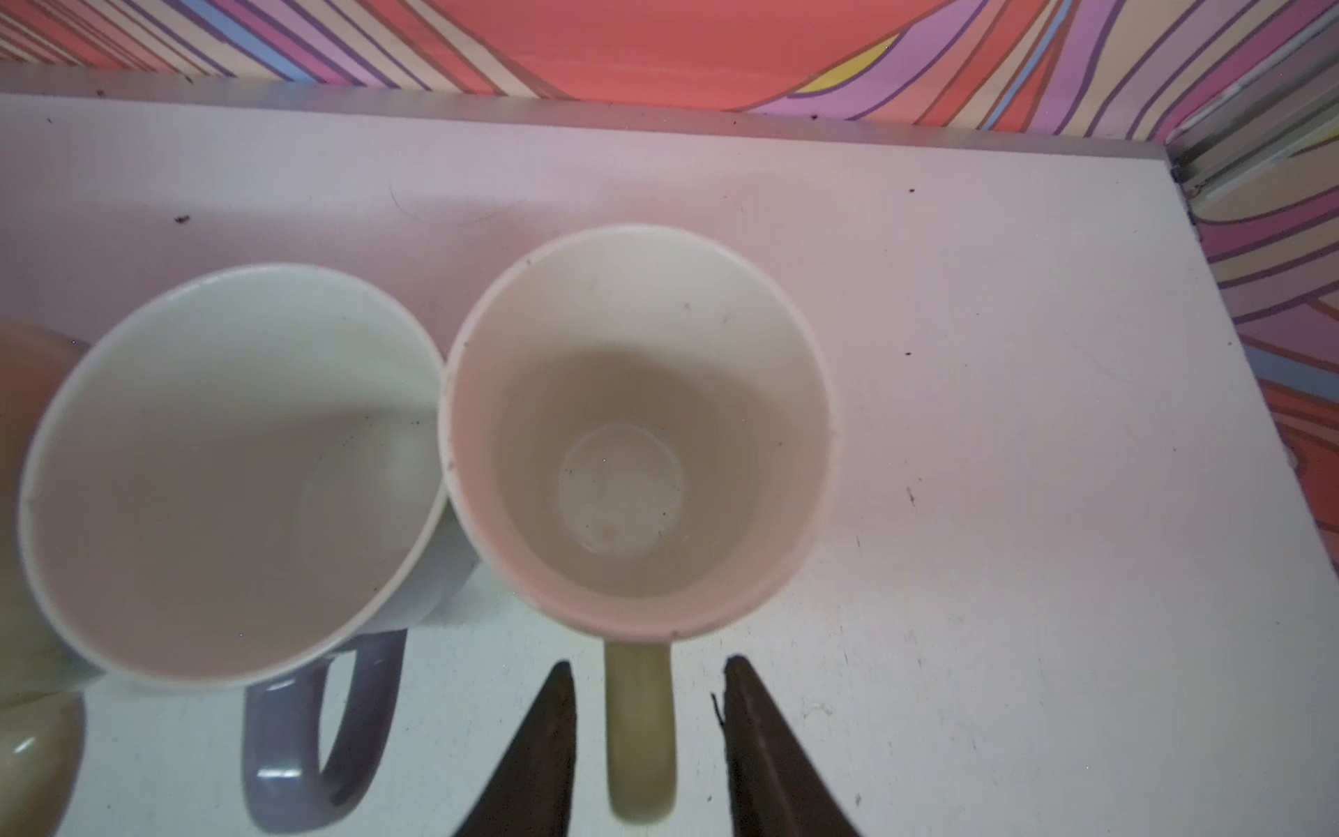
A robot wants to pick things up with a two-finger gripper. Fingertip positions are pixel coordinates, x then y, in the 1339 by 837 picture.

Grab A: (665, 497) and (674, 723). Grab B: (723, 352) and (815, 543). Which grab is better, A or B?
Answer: A

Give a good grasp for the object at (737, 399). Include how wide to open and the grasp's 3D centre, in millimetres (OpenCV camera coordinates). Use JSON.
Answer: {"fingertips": [[596, 701], [600, 504]], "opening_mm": 41, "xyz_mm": [-12, 40, 112]}

